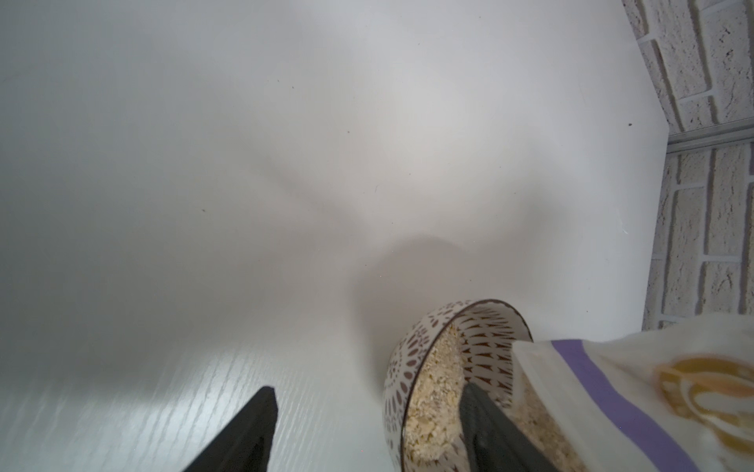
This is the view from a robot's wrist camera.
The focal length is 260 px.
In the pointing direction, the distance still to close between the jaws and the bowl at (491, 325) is 2.5 inches.
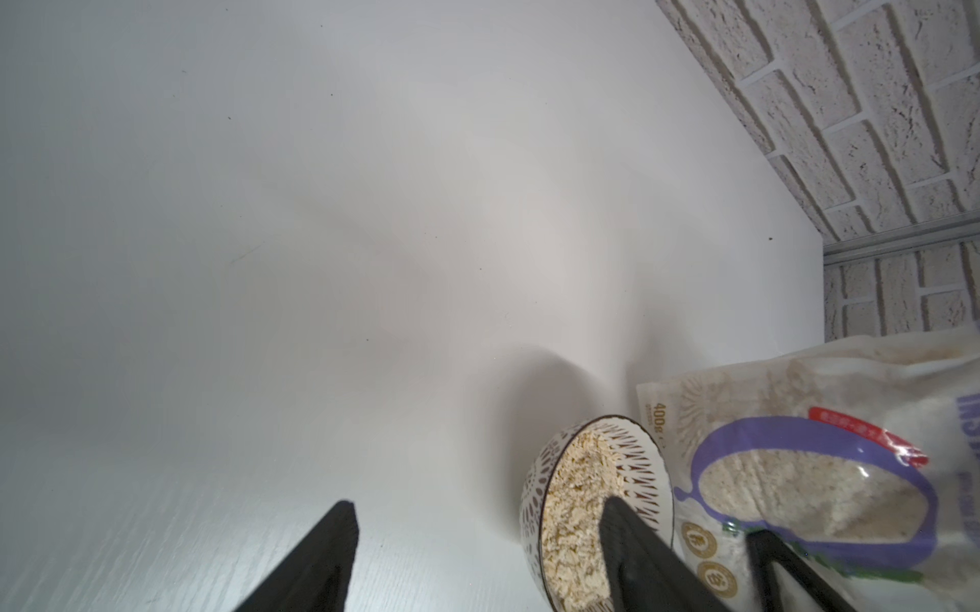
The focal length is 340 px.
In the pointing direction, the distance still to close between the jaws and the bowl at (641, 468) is 3.8 inches.
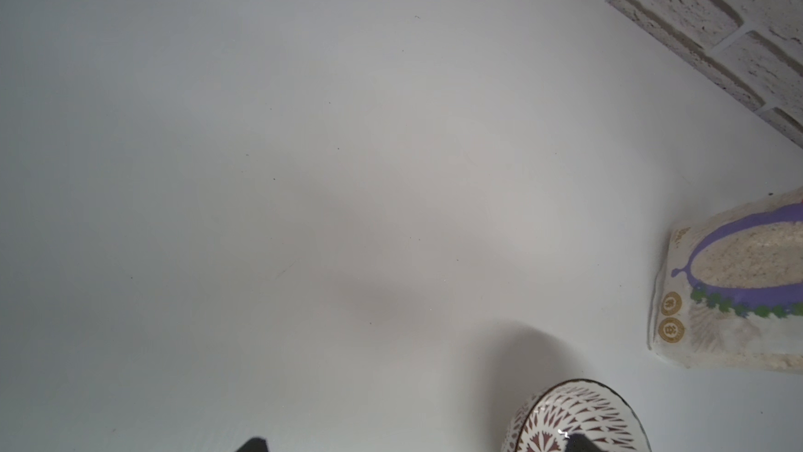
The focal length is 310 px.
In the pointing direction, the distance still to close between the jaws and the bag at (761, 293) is 5.9 inches.
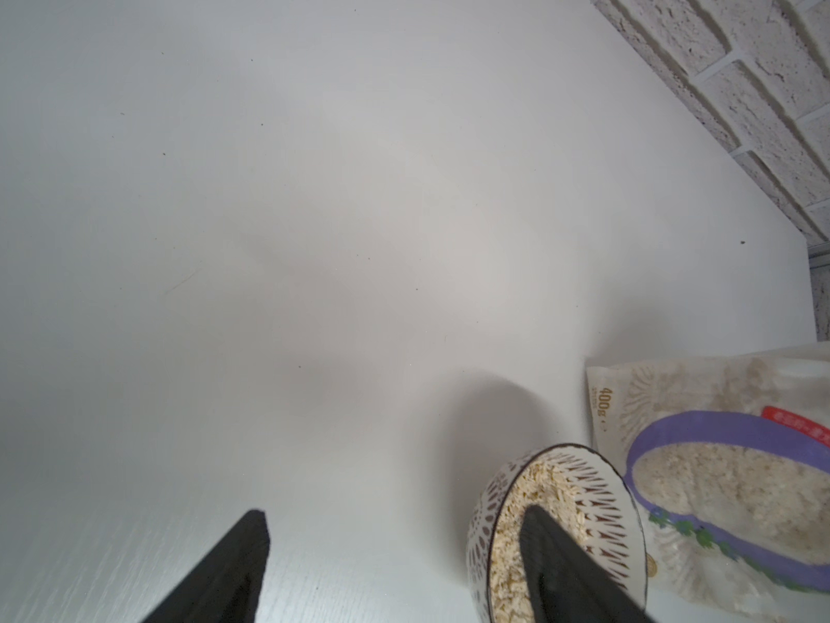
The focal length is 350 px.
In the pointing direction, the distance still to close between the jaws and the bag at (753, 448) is 3.4 inches.
